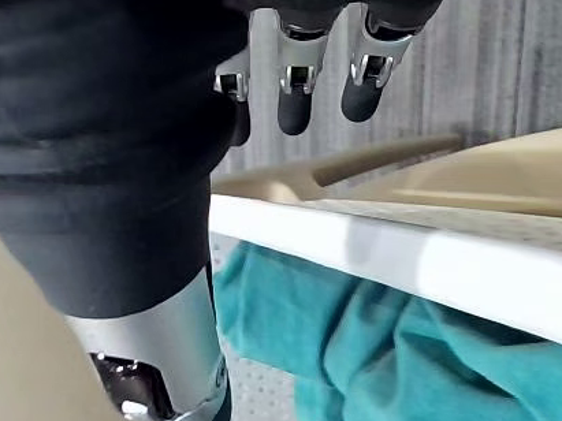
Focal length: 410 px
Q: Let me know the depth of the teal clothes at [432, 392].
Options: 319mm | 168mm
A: 168mm
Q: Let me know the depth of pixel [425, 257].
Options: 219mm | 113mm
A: 113mm
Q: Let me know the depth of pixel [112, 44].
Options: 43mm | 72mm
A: 43mm
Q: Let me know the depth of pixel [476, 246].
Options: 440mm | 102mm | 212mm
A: 102mm
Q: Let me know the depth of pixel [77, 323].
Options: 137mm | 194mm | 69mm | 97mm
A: 69mm
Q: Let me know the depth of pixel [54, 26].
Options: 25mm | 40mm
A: 40mm
